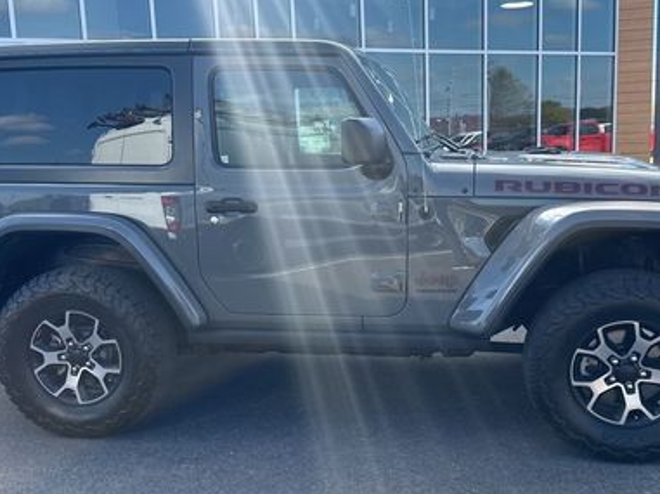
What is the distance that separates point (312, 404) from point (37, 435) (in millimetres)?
1526

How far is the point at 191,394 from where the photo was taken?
14.8 ft

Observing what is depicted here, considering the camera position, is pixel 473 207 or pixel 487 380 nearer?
pixel 473 207

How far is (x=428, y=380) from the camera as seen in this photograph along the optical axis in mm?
4615

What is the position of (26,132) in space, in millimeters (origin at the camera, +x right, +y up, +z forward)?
(-1605, 603, 3901)

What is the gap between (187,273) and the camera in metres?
3.77

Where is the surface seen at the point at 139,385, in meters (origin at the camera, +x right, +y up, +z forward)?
(-0.99, -0.73, 3.77)

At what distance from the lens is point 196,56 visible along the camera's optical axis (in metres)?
3.75

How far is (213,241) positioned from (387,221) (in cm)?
90

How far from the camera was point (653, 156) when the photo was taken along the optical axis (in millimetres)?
16214

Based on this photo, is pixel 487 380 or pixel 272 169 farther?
pixel 487 380

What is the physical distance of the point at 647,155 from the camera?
1590 cm

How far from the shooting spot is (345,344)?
12.3 feet

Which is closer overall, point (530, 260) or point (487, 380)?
point (530, 260)

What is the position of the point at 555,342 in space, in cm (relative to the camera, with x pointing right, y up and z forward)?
(107, -45, 337)

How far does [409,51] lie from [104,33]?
5.65m

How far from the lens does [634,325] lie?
337cm

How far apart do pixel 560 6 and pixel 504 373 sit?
41.7ft

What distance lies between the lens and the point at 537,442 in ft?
11.9

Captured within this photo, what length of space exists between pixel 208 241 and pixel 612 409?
2173mm

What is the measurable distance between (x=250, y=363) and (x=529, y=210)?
2.40 metres
